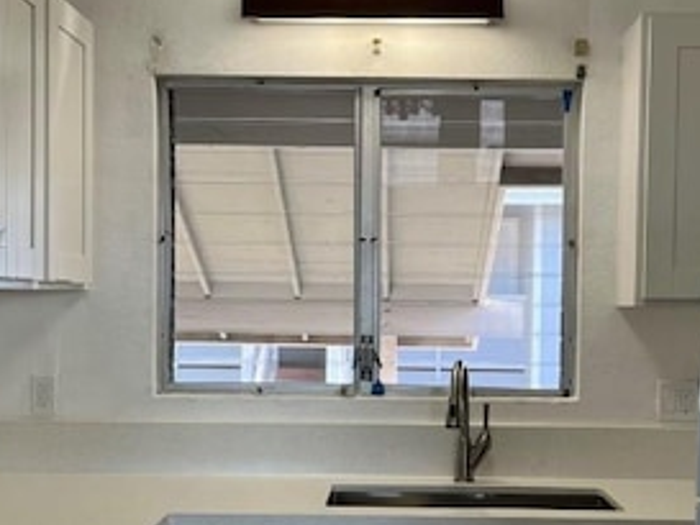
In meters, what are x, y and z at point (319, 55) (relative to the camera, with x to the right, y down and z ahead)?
(-0.09, -0.61, 3.20)

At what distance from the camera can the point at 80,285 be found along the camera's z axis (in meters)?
3.05

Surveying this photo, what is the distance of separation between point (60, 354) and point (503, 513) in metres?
1.45

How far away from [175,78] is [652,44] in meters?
1.38

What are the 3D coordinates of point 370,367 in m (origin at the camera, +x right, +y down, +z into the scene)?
(0.06, 0.33, 3.23)

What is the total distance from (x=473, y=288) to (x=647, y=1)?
0.99 metres

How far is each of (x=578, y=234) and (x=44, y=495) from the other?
1.70 metres

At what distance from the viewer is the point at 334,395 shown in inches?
125

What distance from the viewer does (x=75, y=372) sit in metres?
3.18

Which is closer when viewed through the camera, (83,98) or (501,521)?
(501,521)

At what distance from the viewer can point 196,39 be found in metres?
3.22

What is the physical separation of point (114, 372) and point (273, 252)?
605mm

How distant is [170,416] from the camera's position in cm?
316

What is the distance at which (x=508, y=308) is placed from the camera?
325 cm

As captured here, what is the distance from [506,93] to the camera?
3264 millimetres

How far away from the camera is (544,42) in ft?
10.4

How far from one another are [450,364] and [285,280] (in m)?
0.57

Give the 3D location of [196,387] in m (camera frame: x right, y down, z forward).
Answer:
(-0.47, 0.39, 3.26)

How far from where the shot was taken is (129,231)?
321cm

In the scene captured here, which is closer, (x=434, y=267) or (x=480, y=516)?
(x=480, y=516)
